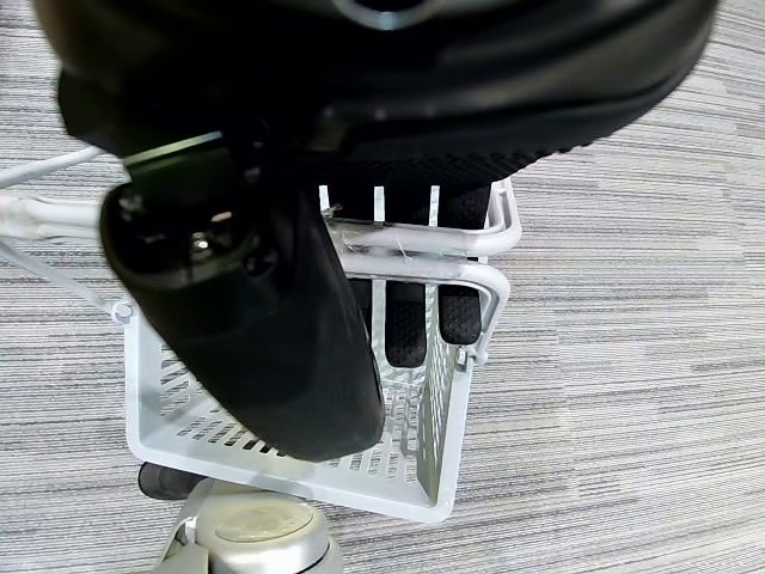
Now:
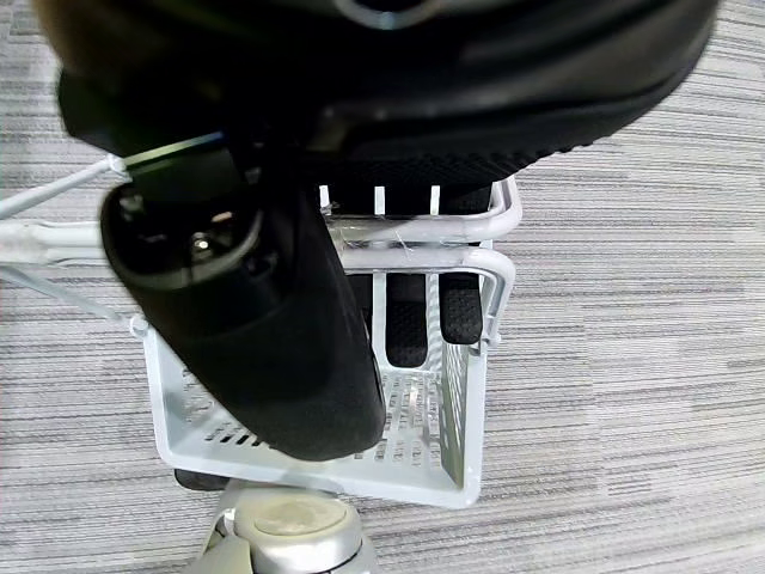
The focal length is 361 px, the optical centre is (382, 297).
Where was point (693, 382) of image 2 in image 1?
[660, 384]
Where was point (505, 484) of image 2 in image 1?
[478, 487]
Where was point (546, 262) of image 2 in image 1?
[520, 267]
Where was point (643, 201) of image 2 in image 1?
[613, 209]
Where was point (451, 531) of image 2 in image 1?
[424, 535]
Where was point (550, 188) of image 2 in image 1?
[524, 195]
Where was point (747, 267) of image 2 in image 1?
[710, 274]
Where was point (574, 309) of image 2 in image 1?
[546, 313]
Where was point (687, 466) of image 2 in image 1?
[654, 467]
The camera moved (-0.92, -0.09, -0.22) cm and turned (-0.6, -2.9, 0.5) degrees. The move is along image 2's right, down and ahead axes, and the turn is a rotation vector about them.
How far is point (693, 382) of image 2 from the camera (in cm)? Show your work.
In image 1: (660, 384)
Lens distortion: small
Without the rotation = (660, 384) rotated by (0.6, 2.9, -0.5) degrees = (690, 381)
Disparity in x = 690 - 693 = -3 px, too small to triangulate
Estimated depth ~ 67.9 cm
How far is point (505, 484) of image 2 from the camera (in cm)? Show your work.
In image 1: (478, 487)
Lens distortion: small
Without the rotation = (478, 487) rotated by (0.6, 2.9, -0.5) degrees = (499, 484)
Disparity in x = 499 - 505 = -6 px, too small to triangulate
Estimated depth ~ 59.7 cm
